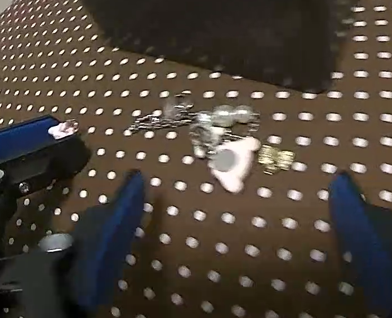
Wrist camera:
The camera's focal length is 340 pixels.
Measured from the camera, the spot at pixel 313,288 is 4 inches away.
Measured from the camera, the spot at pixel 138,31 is 7 inches away.
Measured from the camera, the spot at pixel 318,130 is 5 inches away.
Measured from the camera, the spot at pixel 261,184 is 5 inches away.
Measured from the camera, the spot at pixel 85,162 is 7 inches away.
